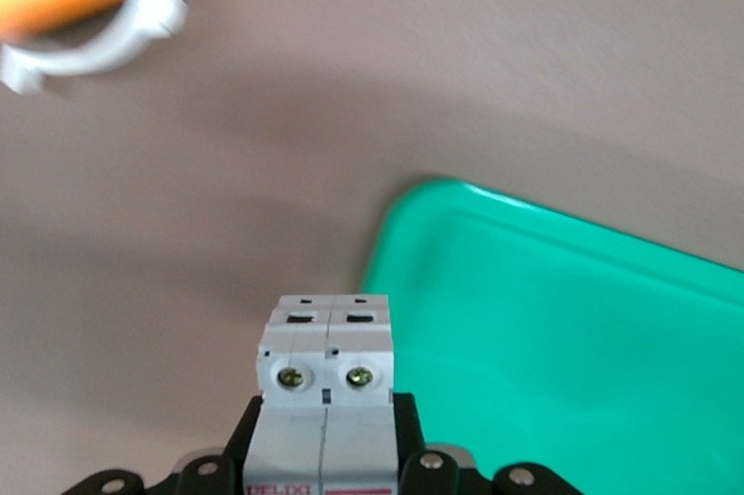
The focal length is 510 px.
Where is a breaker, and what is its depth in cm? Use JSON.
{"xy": [319, 473], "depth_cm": 12.0}
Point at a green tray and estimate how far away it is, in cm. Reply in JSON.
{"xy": [606, 357], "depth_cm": 32.4}
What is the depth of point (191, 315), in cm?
33.9
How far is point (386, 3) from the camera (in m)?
0.271
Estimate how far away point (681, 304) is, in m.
0.308
